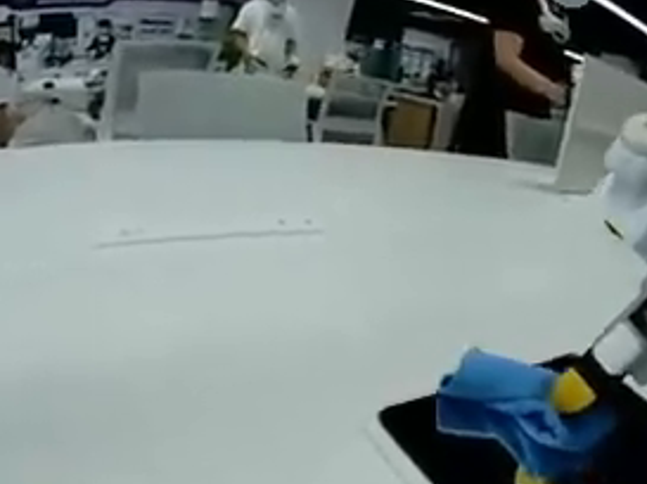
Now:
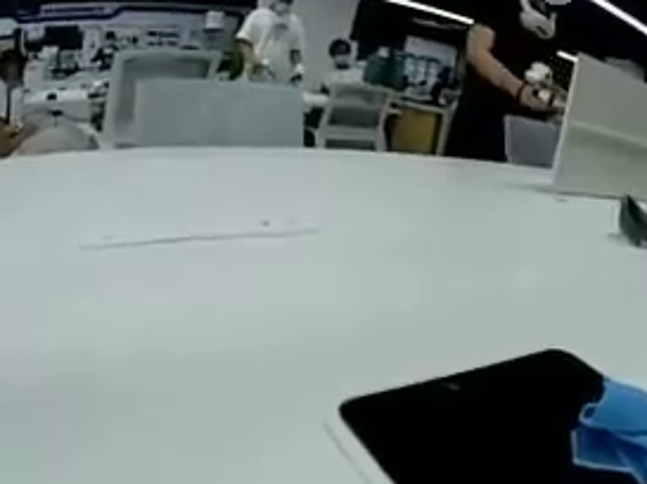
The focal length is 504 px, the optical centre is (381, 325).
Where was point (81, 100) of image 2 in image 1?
[79, 89]
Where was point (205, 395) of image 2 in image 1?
[238, 401]
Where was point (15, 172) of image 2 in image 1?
[13, 163]
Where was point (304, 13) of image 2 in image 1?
[300, 3]
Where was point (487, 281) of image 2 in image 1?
[501, 282]
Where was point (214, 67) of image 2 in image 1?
[214, 57]
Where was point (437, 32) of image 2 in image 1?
[431, 23]
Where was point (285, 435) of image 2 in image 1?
[324, 442]
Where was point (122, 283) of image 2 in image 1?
[138, 282]
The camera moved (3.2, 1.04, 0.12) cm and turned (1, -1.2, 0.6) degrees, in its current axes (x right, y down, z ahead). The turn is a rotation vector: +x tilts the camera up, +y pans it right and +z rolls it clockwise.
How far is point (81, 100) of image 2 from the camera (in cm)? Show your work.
Match in image 1: (79, 89)
Lens distortion: too large to triangulate
Estimated depth ≈ 194.8 cm
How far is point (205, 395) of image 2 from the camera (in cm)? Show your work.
Match in image 1: (238, 401)
Lens distortion: too large to triangulate
Estimated depth ≈ 32.9 cm
